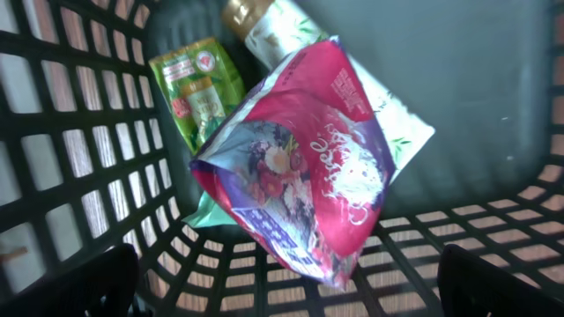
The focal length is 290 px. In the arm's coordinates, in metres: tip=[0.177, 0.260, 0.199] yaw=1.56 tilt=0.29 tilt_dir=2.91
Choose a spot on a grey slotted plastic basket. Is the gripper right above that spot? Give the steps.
Grey slotted plastic basket: pixel (94, 196)
Spot straight below the gripper: (270, 162)
Gap right in the image ≈ -0.102 m
Gap up in the image ≈ 0.000 m
Image right, in the arm's axes = (cos(yaw), sin(yaw)) = (cos(1.56), sin(1.56)) = (0.011, 1.000)
Image up, in the arm's axes = (-sin(yaw), cos(yaw)) = (-1.000, 0.011)
Move = gap right × image right + gap up × image up = -0.102 × (0.011, 1.000) + 0.000 × (-1.000, 0.011) = (-0.001, -0.102) m
New position = tip + move = (0.177, 0.260) + (-0.001, -0.102) = (0.176, 0.158) m
Distance to move = √((-0.001)² + (-0.102)²) = 0.102 m
Lined up (within 0.02 m)? 0.102 ≥ 0.02, so no
